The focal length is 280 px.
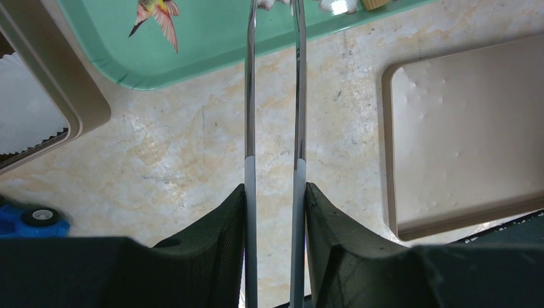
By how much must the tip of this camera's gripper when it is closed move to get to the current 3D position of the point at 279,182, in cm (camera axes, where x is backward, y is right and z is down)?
(-14.4, 0.3, 1.1)

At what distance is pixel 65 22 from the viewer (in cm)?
22.2

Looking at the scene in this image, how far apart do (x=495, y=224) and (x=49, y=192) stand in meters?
0.510

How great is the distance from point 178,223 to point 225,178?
0.073 metres

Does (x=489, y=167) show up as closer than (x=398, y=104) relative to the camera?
No

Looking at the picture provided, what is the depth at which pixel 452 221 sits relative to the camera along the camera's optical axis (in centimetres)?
33.6

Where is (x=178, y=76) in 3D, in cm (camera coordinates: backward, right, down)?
(-23.8, -8.5, -6.7)

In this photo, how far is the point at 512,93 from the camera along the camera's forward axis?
0.290 metres

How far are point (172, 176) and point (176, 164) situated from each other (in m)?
0.014

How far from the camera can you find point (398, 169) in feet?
0.999

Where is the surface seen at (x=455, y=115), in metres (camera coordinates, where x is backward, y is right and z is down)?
(-0.290, 0.189, -0.041)

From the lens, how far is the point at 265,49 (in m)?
0.238

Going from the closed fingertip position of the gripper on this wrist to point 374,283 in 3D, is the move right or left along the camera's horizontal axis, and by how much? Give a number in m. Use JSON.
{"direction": "right", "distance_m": 0.018}

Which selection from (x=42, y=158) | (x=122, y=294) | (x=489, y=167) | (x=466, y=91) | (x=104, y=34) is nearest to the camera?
(x=122, y=294)

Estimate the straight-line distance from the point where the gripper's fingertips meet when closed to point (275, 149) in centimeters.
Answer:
13.3

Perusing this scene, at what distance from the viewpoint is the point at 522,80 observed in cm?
28.6

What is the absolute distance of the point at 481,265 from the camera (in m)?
0.032

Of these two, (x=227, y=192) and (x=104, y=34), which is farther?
(x=227, y=192)

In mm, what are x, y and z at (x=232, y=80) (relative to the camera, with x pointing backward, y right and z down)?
(-253, -40, -67)

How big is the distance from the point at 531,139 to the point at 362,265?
1.253 ft

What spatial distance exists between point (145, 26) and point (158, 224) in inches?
7.59

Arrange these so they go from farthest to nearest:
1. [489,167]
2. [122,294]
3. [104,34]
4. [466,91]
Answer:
[489,167]
[466,91]
[104,34]
[122,294]

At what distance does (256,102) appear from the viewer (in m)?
0.262

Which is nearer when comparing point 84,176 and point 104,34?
point 104,34

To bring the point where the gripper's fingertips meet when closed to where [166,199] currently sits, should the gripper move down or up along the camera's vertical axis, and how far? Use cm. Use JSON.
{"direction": "down", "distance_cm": 2.8}

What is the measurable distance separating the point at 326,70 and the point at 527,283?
0.248m

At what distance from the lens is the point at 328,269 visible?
0.259 feet
